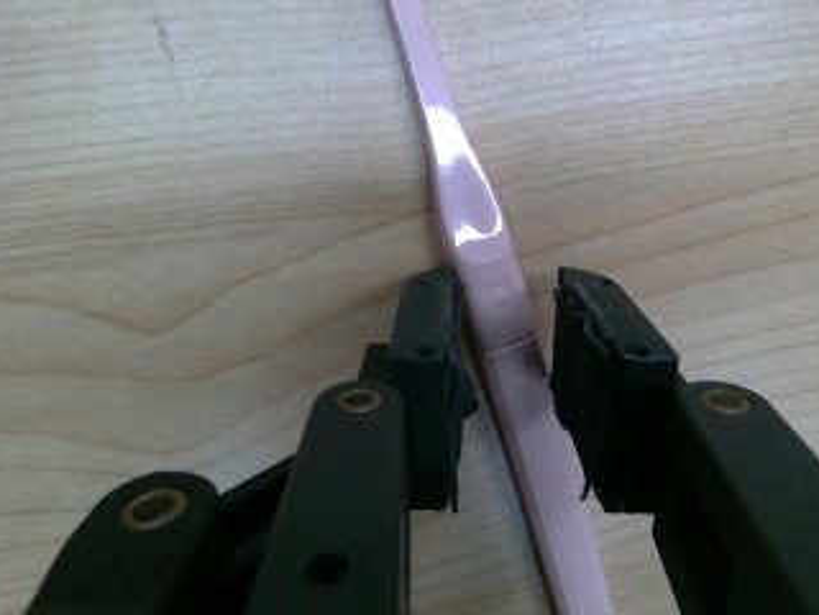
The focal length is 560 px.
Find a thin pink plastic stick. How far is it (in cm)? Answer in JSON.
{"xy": [479, 242], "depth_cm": 10.2}
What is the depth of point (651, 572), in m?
0.127
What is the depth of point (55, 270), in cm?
9.9
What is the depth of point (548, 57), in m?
0.103
